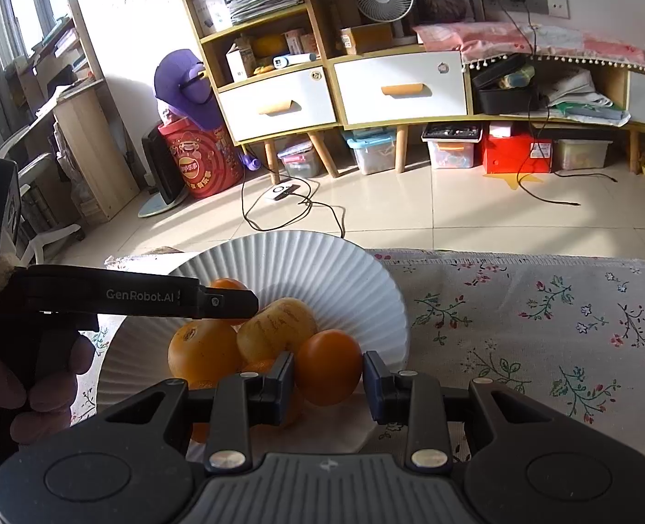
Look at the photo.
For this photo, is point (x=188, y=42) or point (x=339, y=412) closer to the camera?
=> The closer one is point (x=339, y=412).
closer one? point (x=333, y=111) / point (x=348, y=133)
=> Point (x=333, y=111) is nearer.
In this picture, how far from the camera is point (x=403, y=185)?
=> It's about 38.6 inches away.
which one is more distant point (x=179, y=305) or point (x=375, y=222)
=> Point (x=375, y=222), it's more distant.
